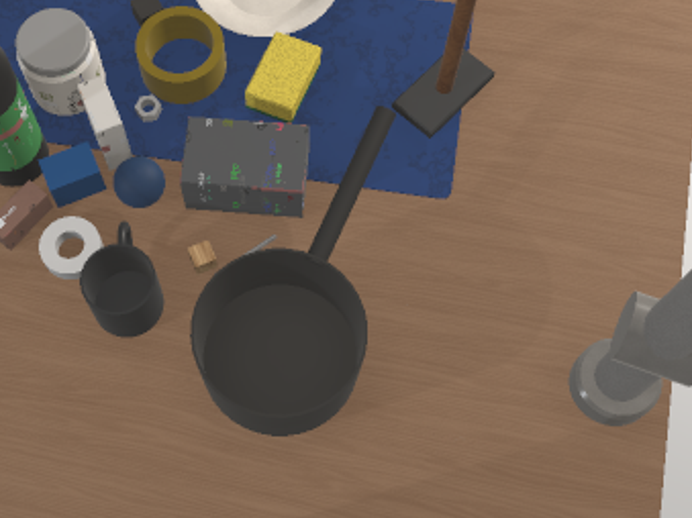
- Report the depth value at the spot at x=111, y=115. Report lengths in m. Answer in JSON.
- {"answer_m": 1.109}
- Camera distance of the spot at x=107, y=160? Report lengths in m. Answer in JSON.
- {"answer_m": 1.162}
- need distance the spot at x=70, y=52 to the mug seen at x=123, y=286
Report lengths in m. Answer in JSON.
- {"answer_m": 0.257}
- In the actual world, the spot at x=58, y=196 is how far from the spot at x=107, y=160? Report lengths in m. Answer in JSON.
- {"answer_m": 0.067}
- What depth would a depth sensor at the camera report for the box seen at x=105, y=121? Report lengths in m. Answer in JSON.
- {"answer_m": 1.106}
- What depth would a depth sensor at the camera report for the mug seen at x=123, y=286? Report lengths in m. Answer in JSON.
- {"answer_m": 1.136}
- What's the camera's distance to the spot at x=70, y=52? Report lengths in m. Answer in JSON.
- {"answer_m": 1.128}
